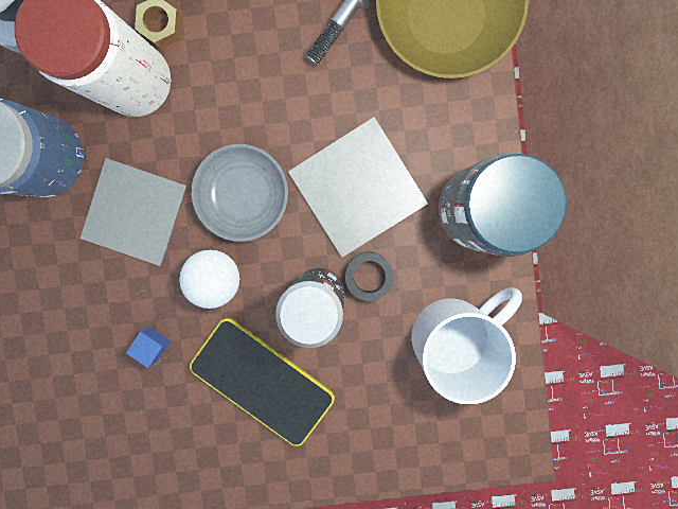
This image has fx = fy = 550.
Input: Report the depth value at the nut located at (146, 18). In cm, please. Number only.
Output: 54.2
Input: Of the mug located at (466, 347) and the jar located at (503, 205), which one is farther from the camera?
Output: mug
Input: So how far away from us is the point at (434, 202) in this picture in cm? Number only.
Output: 55.6
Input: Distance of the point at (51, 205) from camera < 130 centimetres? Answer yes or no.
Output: yes
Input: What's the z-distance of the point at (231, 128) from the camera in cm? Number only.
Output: 55.7
